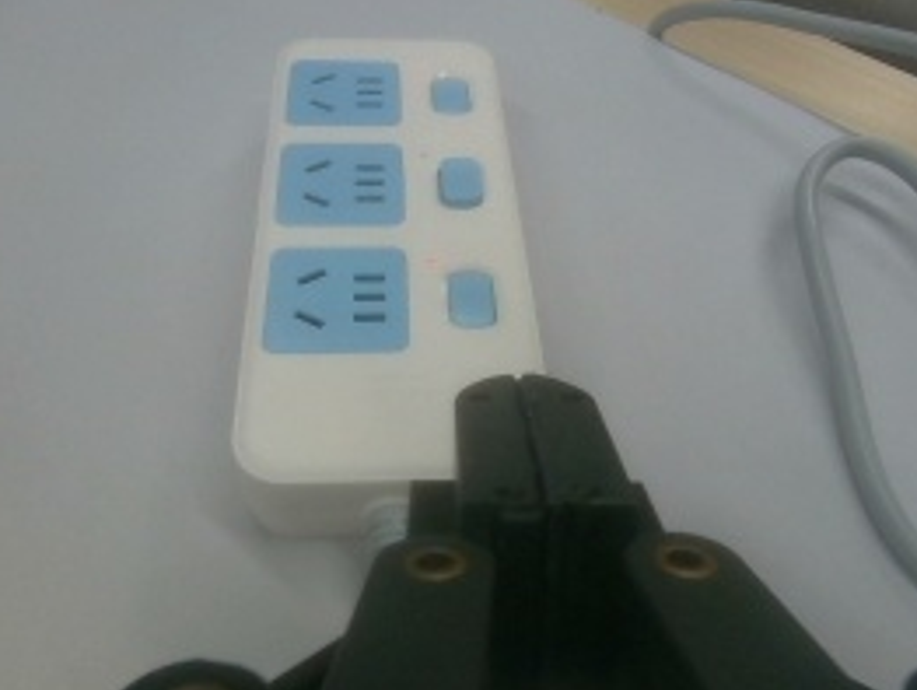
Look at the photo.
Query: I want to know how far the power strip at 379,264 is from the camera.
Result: It's 194 millimetres away.
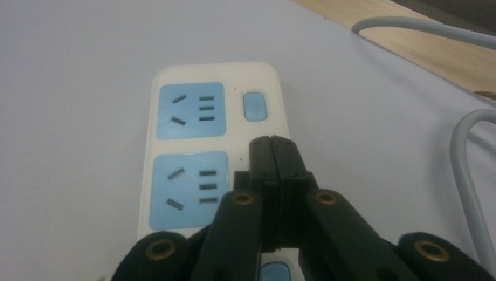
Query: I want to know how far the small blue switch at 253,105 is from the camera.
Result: It's 135 millimetres away.
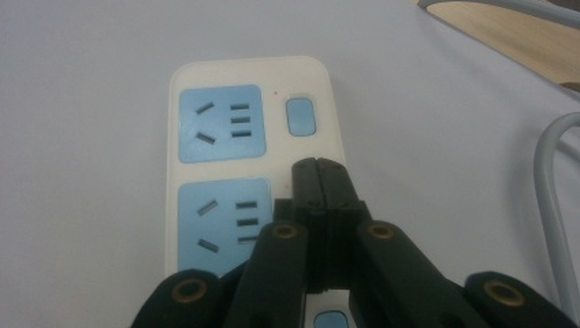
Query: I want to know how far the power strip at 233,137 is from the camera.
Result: It's 120 millimetres away.
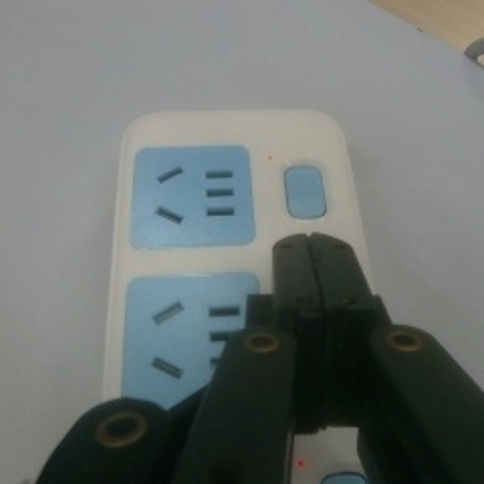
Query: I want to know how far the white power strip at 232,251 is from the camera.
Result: It's 121 millimetres away.
